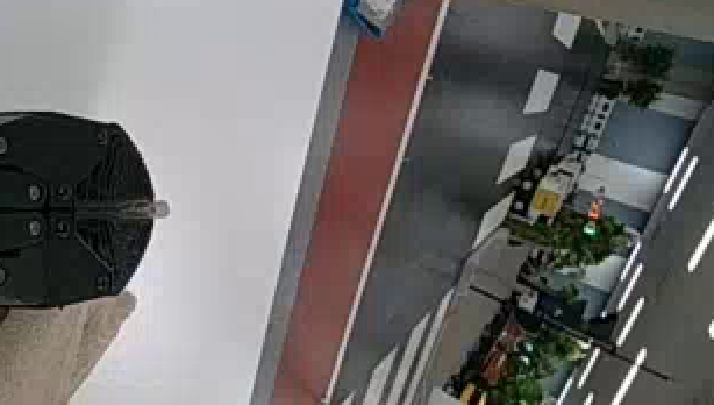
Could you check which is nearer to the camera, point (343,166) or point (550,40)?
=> point (343,166)
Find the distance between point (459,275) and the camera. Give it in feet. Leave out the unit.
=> 22.6
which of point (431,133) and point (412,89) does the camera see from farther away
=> point (431,133)
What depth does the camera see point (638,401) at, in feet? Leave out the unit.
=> 23.5
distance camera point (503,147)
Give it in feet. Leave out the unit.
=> 20.3
